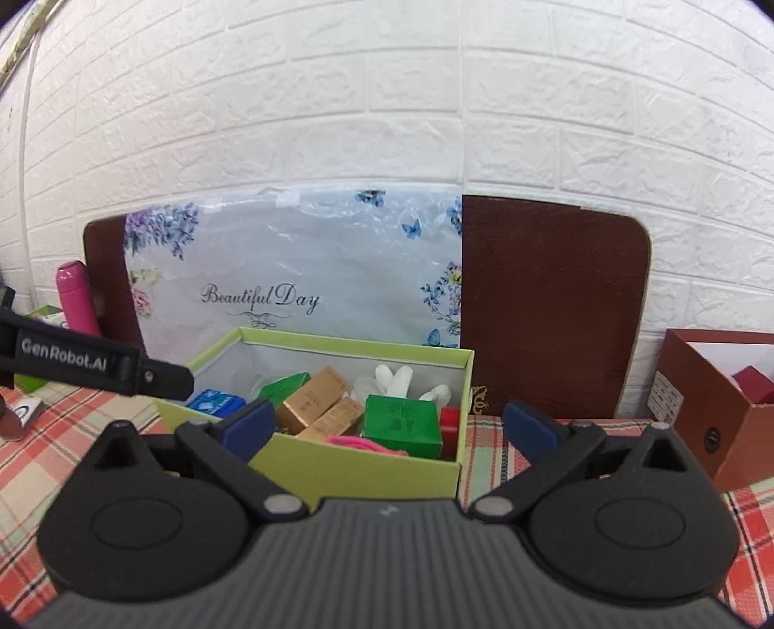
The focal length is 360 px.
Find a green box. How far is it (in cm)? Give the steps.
Location: (393, 422)
Edges: (364, 422), (440, 431)
Apparent size = √((440 − 364)² + (431 − 422)²) = 77 px
Real size ≈ 5.9 cm
Distance from the camera = focal length × real size ÷ apparent size = 360 × 5.9 ÷ 77 = 27.6 cm
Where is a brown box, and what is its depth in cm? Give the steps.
Location: (326, 387)
Edges: (300, 387), (322, 414)
Apparent size = √((322 − 300)² + (414 − 387)²) = 35 px
Real size ≈ 2.9 cm
Distance from the camera = focal length × real size ÷ apparent size = 360 × 2.9 ÷ 35 = 29.8 cm
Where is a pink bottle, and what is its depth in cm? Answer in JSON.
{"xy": [79, 324], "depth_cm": 44.5}
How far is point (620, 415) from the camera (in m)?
0.392
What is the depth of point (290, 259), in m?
0.386
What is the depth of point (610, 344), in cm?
34.3
